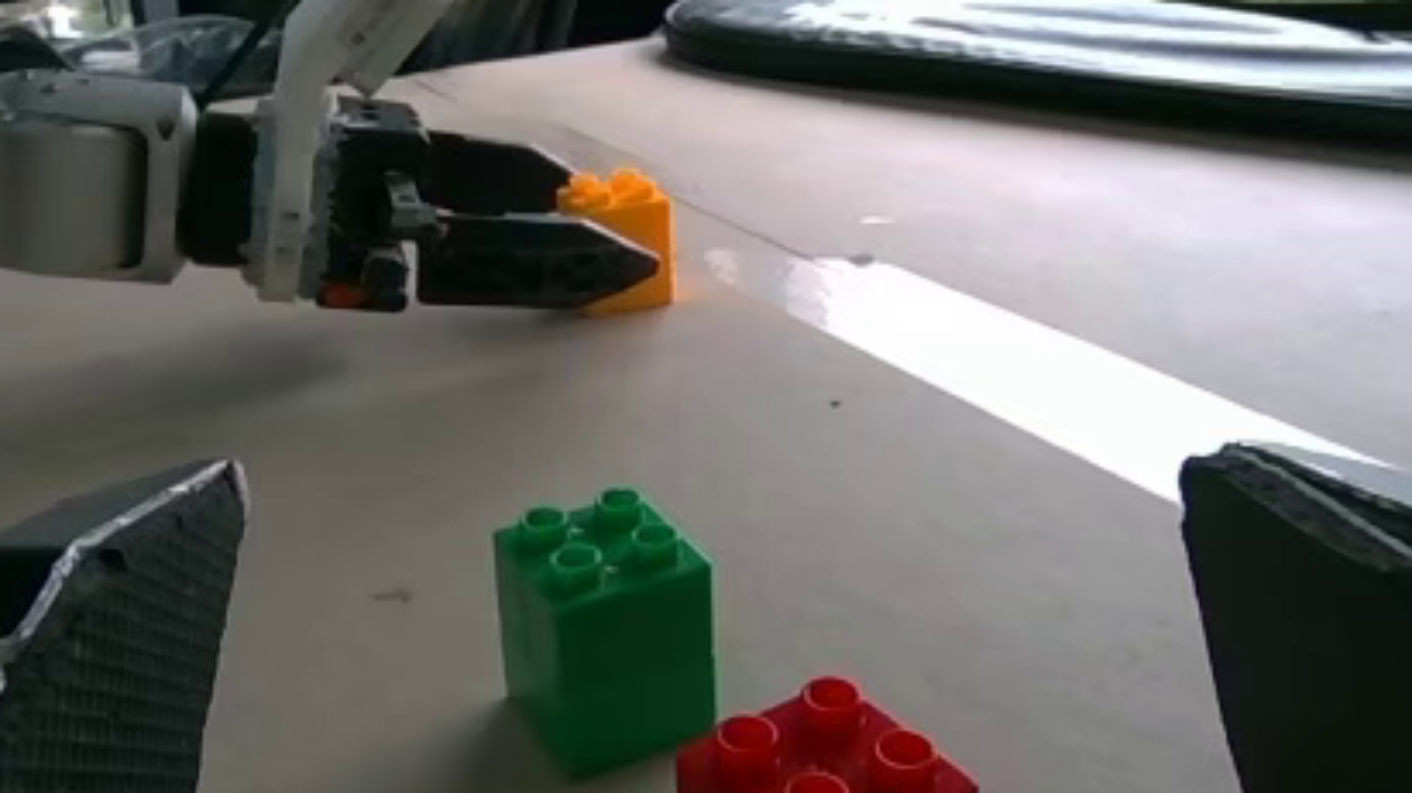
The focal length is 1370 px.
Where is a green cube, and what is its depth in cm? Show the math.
Location: (602, 588)
Edges: (597, 504), (618, 764)
Size in the image = sqrt((618 - 597)^2 + (764 - 504)^2) = 261 px
Physical size: about 4.7 cm
Distance from the camera = focal length * physical size / size in the image = 1370 * 4.7 / 261 = 24.7 cm
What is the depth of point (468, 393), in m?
0.392
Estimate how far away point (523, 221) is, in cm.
41.1
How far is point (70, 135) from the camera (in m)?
0.372
